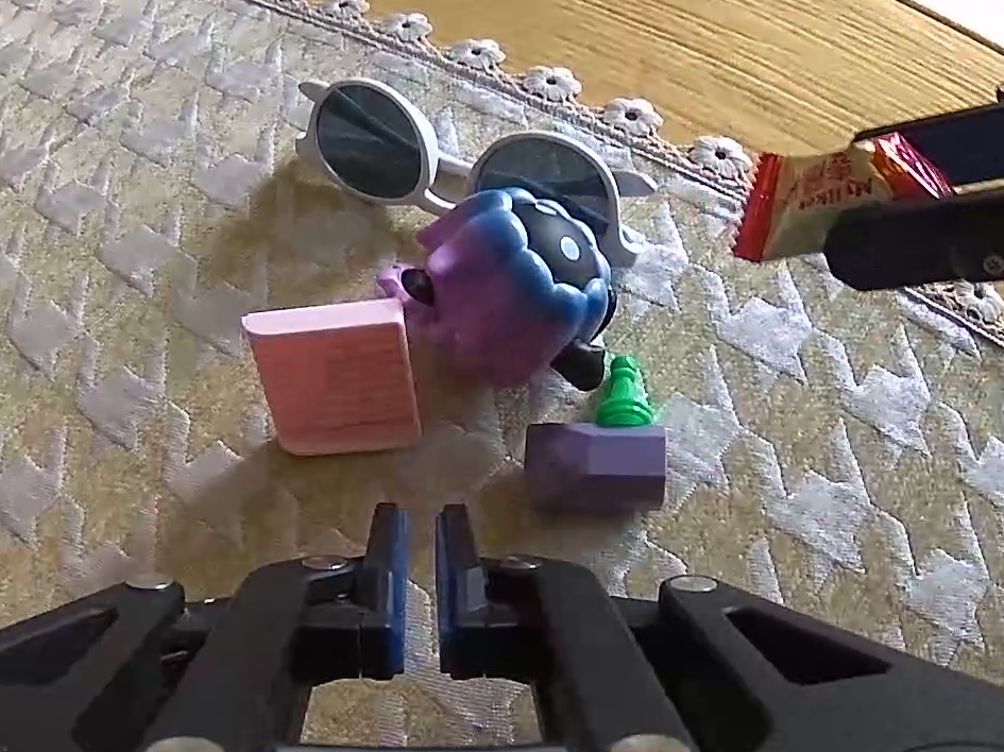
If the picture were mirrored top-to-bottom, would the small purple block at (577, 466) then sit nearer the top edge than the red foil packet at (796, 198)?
Yes

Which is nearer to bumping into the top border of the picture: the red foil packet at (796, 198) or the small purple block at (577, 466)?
The red foil packet

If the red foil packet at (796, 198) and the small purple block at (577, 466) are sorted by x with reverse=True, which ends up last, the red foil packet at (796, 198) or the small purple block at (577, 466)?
The small purple block

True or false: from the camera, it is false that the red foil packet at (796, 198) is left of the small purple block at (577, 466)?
True

